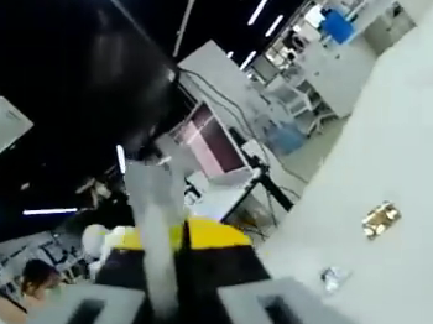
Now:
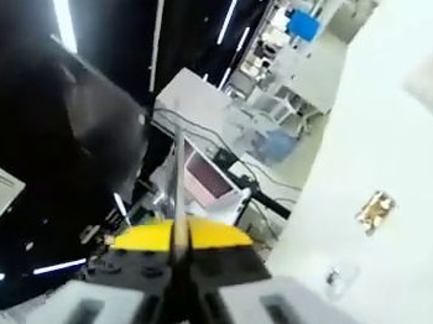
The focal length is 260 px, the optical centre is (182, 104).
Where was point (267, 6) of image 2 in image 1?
[304, 0]
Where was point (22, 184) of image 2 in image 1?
[30, 124]
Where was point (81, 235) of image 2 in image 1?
[77, 185]
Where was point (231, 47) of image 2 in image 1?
[261, 31]
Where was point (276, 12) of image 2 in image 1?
[311, 8]
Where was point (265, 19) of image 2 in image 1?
[299, 11]
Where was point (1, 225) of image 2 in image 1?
[1, 161]
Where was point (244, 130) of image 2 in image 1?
[258, 115]
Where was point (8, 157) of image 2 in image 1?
[20, 94]
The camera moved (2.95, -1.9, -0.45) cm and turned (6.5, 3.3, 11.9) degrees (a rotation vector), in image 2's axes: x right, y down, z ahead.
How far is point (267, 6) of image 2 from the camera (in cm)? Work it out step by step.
Match in image 1: (304, 0)
Lens distortion: too large to triangulate
Depth: about 561.2 cm
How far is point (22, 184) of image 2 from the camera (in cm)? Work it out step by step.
Match in image 1: (30, 124)
Lens distortion: too large to triangulate
Depth: about 237.4 cm
